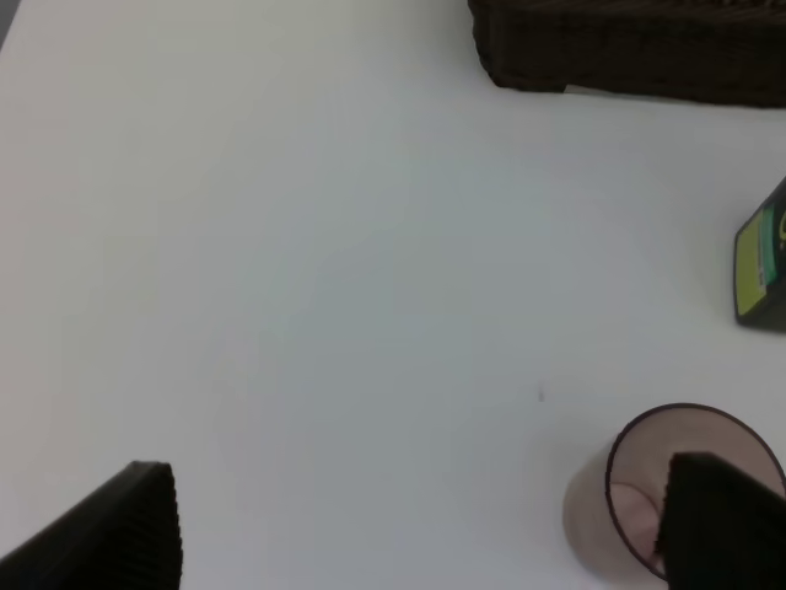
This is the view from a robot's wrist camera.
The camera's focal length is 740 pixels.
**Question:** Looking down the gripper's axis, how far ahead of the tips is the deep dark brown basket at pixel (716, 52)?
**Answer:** 0.32 metres

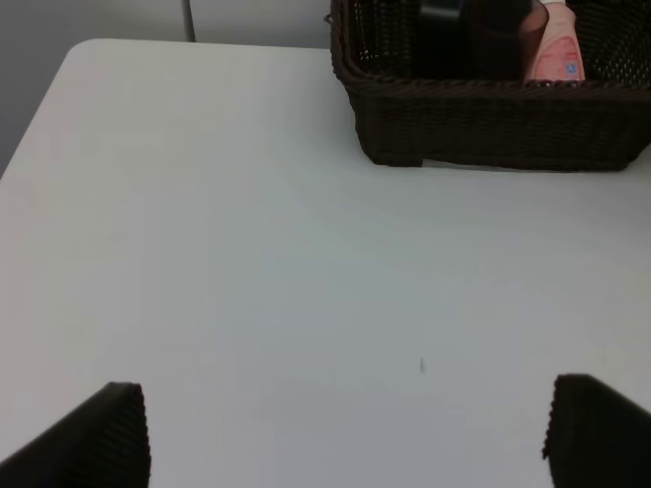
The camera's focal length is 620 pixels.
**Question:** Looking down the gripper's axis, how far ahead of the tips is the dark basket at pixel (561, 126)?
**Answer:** 0.38 metres

